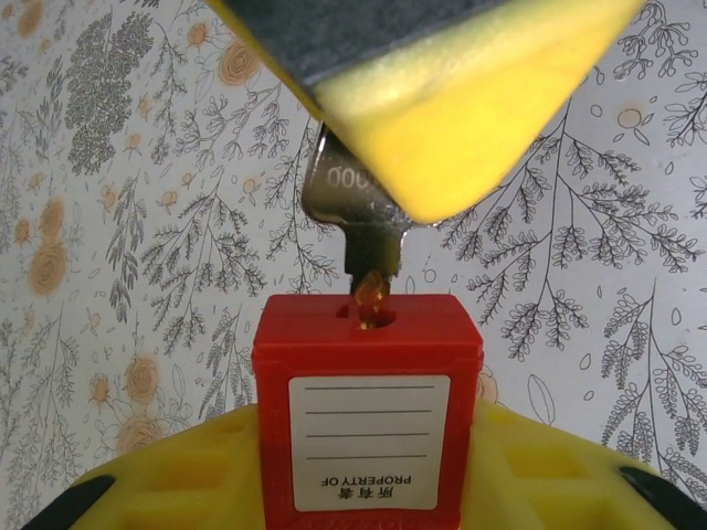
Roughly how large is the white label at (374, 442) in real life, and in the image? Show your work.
Real span ≈ 2.6 cm
Endpoints: (292, 444), (442, 442)
Apparent span = √((442 - 292)² + (444 - 442)²) = 150 px
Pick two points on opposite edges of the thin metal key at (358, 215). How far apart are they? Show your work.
Real span ≈ 2.6 cm
Endpoints: (317, 143), (393, 275)
Apparent span = √((393 - 317)² + (275 - 143)²) = 152 px
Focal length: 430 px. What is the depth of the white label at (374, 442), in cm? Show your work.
Distance = focal length × real span / apparent span = 430 × 2.6 / 150 = 7.5 cm
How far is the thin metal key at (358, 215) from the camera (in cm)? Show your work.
Distance = focal length × real span / apparent span = 430 × 2.6 / 152 = 7.4 cm
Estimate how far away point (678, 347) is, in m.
0.162
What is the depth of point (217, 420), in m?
0.083
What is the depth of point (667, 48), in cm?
18.5
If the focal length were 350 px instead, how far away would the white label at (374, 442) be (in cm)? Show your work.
Distance = focal length × real span / apparent span = 350 × 2.6 / 150 = 6.1 cm
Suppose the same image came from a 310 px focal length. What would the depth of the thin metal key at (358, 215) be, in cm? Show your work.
Distance = focal length × real span / apparent span = 310 × 2.6 / 152 = 5.3 cm
